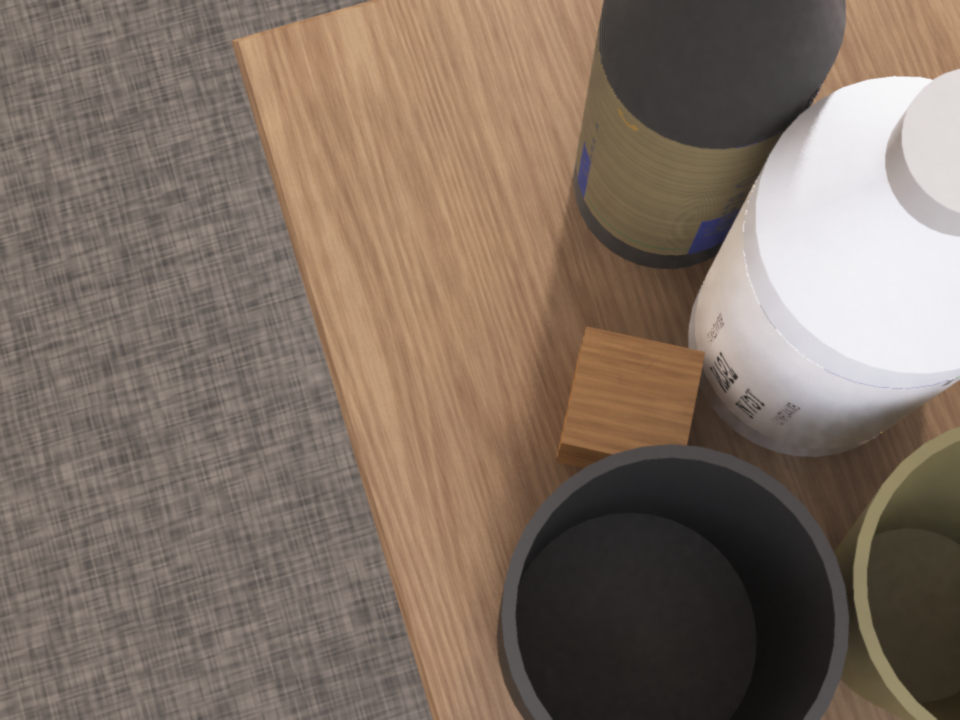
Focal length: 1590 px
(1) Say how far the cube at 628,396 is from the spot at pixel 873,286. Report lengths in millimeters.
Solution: About 109 millimetres
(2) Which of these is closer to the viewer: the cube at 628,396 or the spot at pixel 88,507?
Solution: The cube at 628,396
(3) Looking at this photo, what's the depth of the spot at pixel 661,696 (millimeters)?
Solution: About 439 millimetres
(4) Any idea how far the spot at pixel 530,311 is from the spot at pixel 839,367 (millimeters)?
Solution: About 131 millimetres
